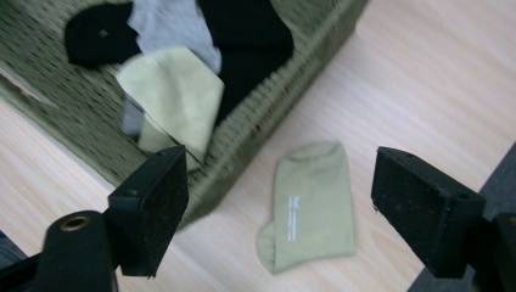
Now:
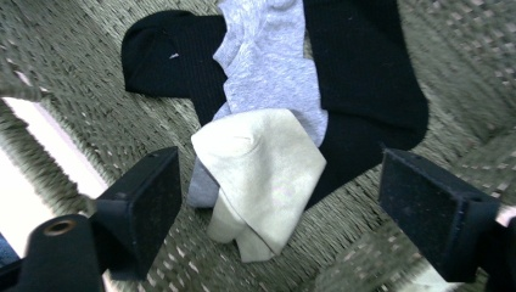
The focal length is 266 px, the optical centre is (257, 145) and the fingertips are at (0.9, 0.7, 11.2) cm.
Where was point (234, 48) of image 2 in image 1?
[143, 17]
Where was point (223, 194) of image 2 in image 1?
[146, 114]
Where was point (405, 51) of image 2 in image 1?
out of view
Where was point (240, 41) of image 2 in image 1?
[147, 12]
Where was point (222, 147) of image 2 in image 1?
[136, 76]
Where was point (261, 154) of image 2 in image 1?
[168, 78]
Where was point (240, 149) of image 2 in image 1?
[150, 73]
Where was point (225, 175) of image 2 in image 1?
[143, 97]
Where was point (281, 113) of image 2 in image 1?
[180, 49]
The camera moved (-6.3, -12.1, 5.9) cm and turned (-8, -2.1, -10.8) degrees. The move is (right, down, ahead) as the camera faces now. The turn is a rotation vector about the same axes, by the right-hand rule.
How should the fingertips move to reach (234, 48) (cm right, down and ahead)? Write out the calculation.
Same point in image 1: (143, 17)
Lens distortion: small
Without the rotation = (143, 17) rotated by (8, 2.1, 10.8) degrees = (176, -50)
Shift in y = -50 − 48 = -98 px
Pixels from centre = -50 − 145 = -195 px
Depth = (focal length × move down − pixels from centre × move ahead) / shift = (266 × (-12.1) − (-195) × 5.9) / (-98) = (-3218.6 − (-1150.5)) / (-98) = -2068.1 / (-98) = 21.1 cm
Right of the camera = (x − centre x) × depth / focal length = (234 − 257) × 21.1 / 266 = -1.8 cm
Down from the camera = (y − centre y) × depth / focal length = (48 − 145) × 21.1 / 266 = -7.7 cm
Offset = (right, down, depth) − fingertips = (-1.8, -7.7, 21.1) − (0.9, 0.7, 11.2) = (-2.7, -8.4, 9.9) cm
Between the fingers? no
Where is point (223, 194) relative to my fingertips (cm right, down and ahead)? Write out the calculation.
Same point in image 1: (146, 114)
Lens distortion: small
Without the rotation = (146, 114) rotated by (8, 2.1, 10.8) degrees = (165, 56)
Shift in y = 56 − 194 = -138 px
Pixels from centre = 56 − 145 = -89 px
Depth = (focal length × move down − pixels from centre × move ahead) / shift = (266 × (-12.1) − (-89) × 5.9) / (-138) = (-3218.6 − (-525.1)) / (-138) = -2693.5 / (-138) = 19.5 cm
Right of the camera = (x − centre x) × depth / focal length = (223 − 257) × 19.5 / 266 = -2.5 cm
Down from the camera = (y − centre y) × depth / focal length = (194 − 145) × 19.5 / 266 = 3.6 cm
Offset = (right, down, depth) − fingertips = (-2.5, 3.6, 19.5) − (0.9, 0.7, 11.2) = (-3.4, 2.9, 8.3) cm
Between the fingers? no
